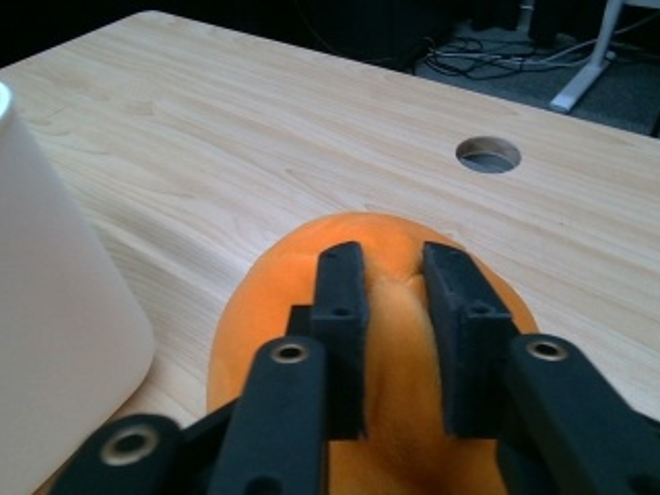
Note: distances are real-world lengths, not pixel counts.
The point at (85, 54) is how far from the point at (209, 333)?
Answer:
~18.3 inches
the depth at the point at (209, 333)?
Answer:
~10.2 inches
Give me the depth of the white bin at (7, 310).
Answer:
~6.2 inches
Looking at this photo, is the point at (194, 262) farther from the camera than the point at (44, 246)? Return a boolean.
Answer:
True
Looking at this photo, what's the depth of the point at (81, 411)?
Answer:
~8.0 inches
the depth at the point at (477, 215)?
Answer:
~11.9 inches
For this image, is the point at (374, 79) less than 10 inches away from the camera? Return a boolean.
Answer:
False
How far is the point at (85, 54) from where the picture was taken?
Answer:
~21.7 inches
